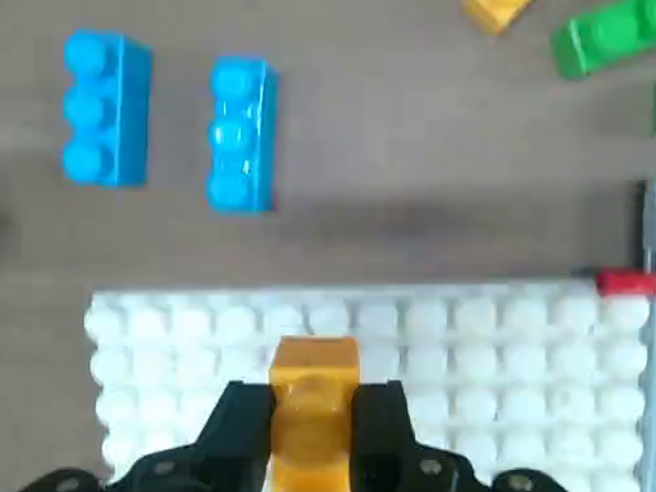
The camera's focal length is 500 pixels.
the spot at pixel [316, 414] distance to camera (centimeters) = 13.2
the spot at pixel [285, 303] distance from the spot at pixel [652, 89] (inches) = 11.0
